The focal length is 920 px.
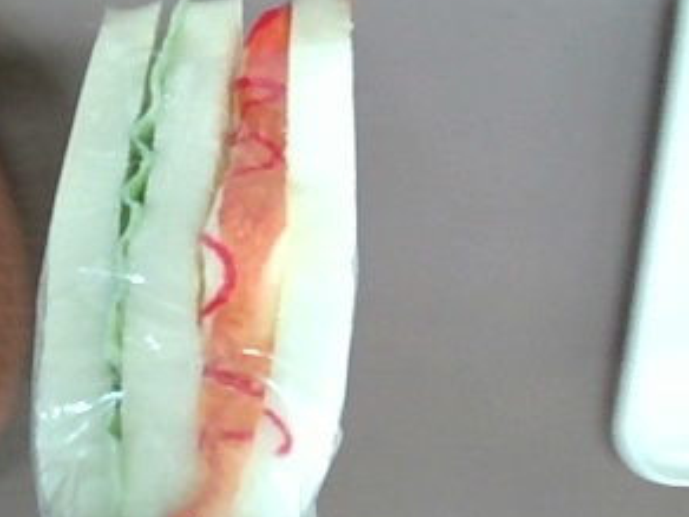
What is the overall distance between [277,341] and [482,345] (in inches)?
13.27

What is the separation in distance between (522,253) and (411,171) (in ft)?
0.218

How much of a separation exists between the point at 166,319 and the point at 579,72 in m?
0.322

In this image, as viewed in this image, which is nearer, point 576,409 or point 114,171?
point 114,171

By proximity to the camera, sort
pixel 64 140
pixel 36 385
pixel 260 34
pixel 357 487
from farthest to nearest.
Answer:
pixel 357 487, pixel 64 140, pixel 260 34, pixel 36 385

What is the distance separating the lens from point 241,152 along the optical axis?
0.472 feet

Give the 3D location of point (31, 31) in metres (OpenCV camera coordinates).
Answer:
(-0.141, -0.102, 0.398)

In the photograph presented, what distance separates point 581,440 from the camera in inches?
18.78

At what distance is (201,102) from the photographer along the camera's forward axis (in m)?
0.151

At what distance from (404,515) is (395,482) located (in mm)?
21

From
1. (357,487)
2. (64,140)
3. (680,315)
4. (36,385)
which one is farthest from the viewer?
(357,487)

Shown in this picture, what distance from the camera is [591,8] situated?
0.403 meters

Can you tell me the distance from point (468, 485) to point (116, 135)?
0.377 meters

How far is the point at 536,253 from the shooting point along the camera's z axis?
1.450ft

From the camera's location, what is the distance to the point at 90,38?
400 millimetres

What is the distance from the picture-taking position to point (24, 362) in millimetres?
427

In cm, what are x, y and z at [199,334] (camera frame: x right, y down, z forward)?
(-2.1, 1.1, 13.1)

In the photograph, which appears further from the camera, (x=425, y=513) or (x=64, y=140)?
(x=425, y=513)

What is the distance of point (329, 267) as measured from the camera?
5.37 inches

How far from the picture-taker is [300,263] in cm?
13.6

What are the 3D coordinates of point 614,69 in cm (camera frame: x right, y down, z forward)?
(11.7, -8.3, 41.2)

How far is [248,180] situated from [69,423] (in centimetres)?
4.5
